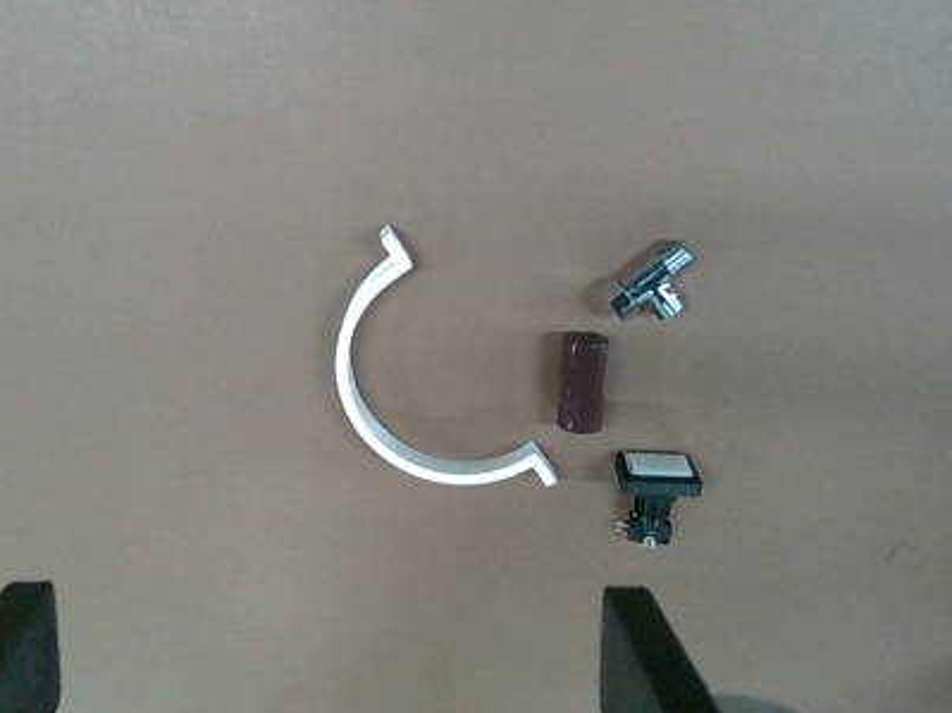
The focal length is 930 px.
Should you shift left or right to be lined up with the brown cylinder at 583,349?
right

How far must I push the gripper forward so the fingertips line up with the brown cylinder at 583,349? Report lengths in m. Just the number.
0.417

